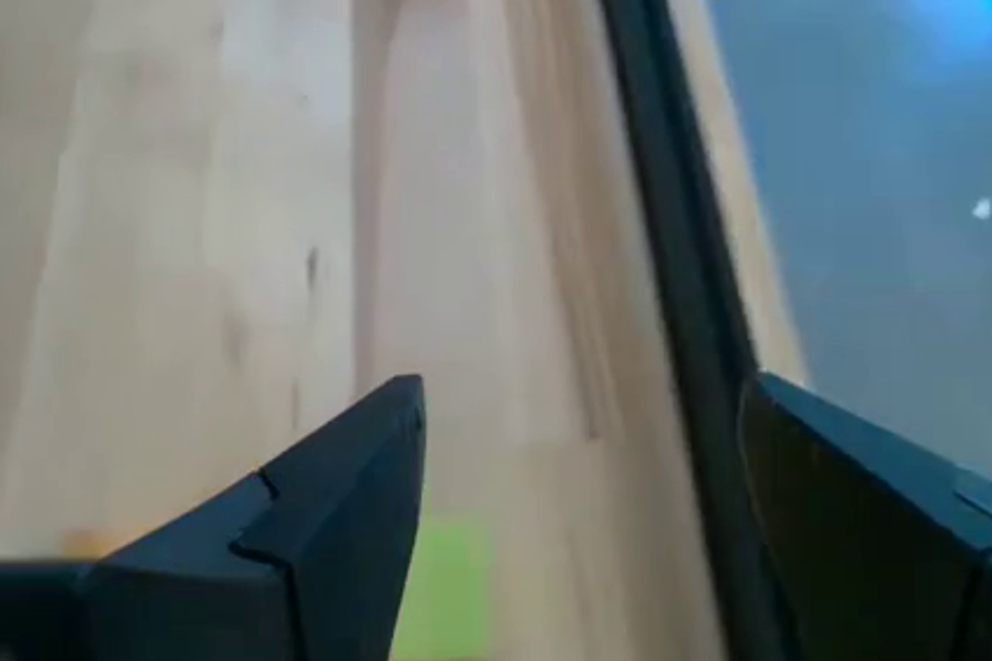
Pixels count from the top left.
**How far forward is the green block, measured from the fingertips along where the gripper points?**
The green block is 0.031 m ahead.

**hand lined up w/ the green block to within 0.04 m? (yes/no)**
no

